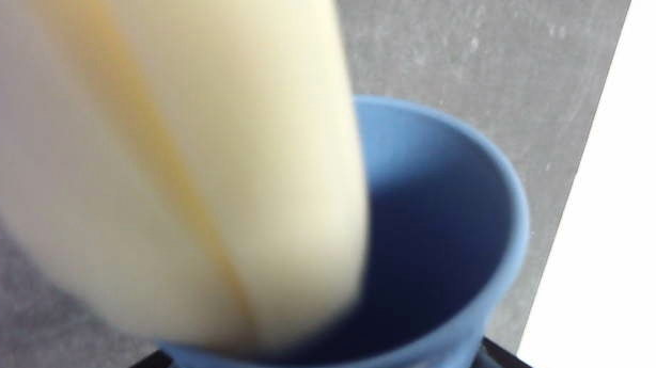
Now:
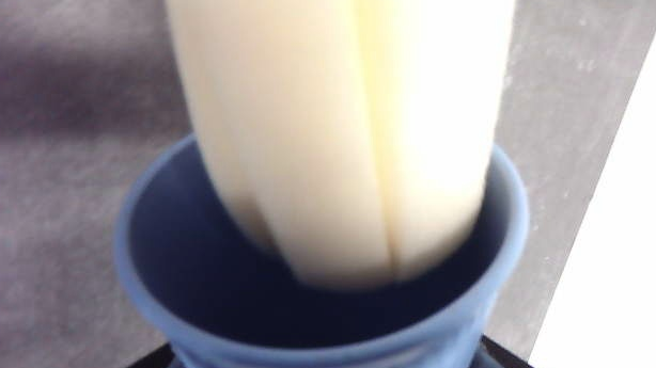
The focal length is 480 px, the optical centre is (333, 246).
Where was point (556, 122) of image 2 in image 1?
[530, 89]
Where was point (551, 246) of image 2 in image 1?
[538, 220]
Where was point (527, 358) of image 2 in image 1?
[521, 337]
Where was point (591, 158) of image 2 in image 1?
[572, 129]
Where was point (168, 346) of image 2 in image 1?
on the gripper
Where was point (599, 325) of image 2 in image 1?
[591, 299]
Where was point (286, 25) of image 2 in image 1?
out of view
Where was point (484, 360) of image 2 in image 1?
on the gripper
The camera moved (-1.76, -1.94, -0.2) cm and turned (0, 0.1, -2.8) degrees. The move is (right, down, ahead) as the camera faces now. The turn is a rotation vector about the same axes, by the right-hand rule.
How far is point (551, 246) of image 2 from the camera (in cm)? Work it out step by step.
In image 1: (538, 220)
Lens distortion: small
Corrected for the turn = (538, 220) rotated by (0, -0.1, 2.8) degrees = (538, 230)
Shift in y = 230 - 246 = -16 px
Pixels from centre = 230 - 246 = -16 px
Depth = (focal length · move down - pixels from centre · move ahead) / shift = (480 · (-1.94) - (-16) · (-0.2)) / (-16) = (-931.2 - 3.2) / (-16) = -934.4 / (-16) = 58.4 cm
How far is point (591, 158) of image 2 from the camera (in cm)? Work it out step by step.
In image 1: (572, 129)
Lens distortion: small
Corrected for the turn = (572, 129) rotated by (0, -0.1, 2.8) degrees = (576, 141)
Shift in y = 141 - 158 = -17 px
Pixels from centre = 141 - 246 = -105 px
Depth = (focal length · move down - pixels from centre · move ahead) / shift = (480 · (-1.94) - (-105) · (-0.2)) / (-17) = (-931.2 - 21) / (-17) = -952.2 / (-17) = 56.0 cm
